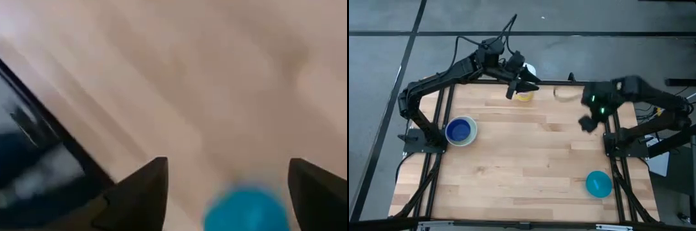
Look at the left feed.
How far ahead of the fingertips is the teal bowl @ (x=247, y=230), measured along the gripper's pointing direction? 213 millimetres
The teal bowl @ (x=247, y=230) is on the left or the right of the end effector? right
